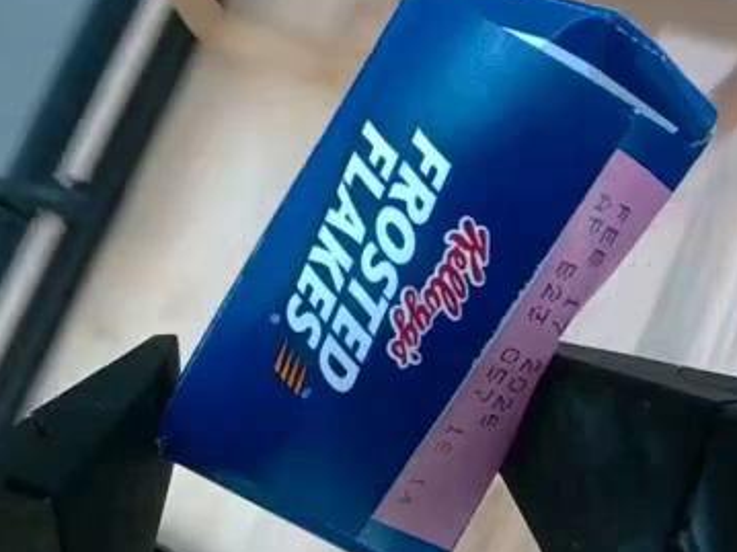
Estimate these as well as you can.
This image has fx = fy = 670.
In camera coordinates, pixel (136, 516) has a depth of 7.9 cm.
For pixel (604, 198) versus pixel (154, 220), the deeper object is pixel (154, 220).
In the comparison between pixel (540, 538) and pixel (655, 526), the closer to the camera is pixel (655, 526).
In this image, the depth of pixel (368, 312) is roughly 8.2 cm.
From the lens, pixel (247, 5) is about 34.3 cm away.
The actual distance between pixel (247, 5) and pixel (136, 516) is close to 31.8 cm.
